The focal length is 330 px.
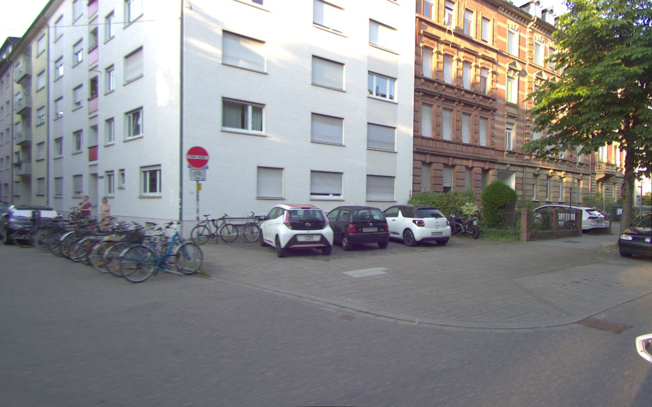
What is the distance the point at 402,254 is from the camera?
9.98 metres

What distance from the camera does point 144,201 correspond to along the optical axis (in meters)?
15.5

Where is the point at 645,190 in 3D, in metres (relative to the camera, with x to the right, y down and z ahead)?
(35.84, -1.69, 37.80)

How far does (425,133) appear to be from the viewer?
69.5 ft

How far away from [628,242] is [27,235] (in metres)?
19.1

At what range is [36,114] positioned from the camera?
27.9m

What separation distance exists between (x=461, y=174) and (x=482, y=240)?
10.2 m

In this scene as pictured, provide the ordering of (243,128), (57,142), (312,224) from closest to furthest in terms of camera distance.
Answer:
(312,224) < (243,128) < (57,142)

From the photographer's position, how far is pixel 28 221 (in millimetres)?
11747

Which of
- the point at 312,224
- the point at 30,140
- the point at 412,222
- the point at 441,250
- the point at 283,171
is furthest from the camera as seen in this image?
the point at 30,140

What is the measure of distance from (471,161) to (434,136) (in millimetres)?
3959

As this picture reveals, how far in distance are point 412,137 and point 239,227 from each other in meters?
12.5

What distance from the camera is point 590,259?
31.8 ft

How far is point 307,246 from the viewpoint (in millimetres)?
9573

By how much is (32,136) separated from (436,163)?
3280 cm

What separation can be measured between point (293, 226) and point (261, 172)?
21.9ft

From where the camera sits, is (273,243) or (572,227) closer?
(273,243)

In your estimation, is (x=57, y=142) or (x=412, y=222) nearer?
(x=412, y=222)

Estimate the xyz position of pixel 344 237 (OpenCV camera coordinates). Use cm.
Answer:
(52, 100, 1104)

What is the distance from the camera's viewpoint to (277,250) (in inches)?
366

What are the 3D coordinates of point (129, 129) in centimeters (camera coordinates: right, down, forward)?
(-1000, -371, 1680)

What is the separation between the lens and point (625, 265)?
8.87 metres

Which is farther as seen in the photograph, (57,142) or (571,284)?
(57,142)
